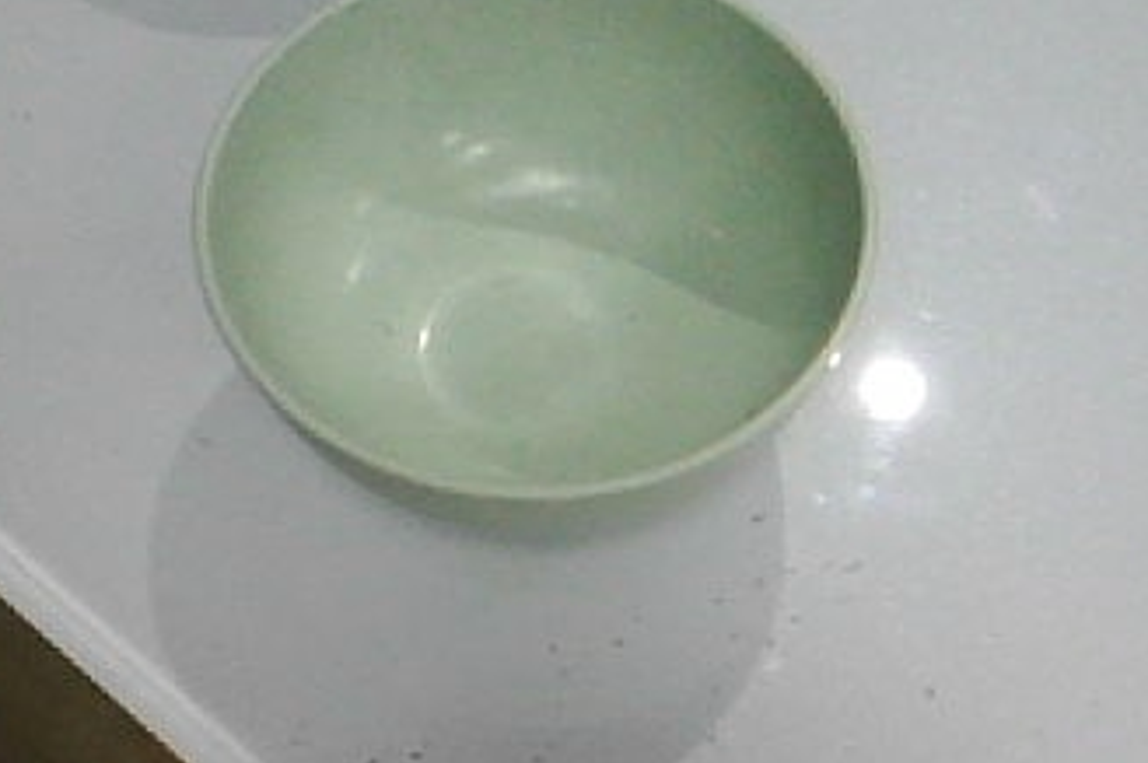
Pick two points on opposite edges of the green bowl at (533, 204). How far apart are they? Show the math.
Real span ≈ 12.9 cm
Opposite edges: (197, 227), (866, 227)
Apparent span = 866 - 197 = 669 px
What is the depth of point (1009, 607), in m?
0.369
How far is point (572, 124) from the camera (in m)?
0.383
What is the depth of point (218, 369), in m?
0.392
